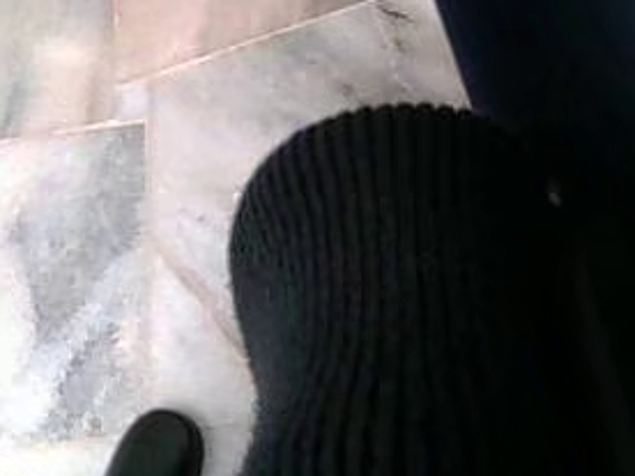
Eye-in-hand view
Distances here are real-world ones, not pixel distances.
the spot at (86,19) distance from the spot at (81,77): 6.0 cm
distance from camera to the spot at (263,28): 82.8 cm
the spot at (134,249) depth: 80.4 cm
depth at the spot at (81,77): 86.5 cm
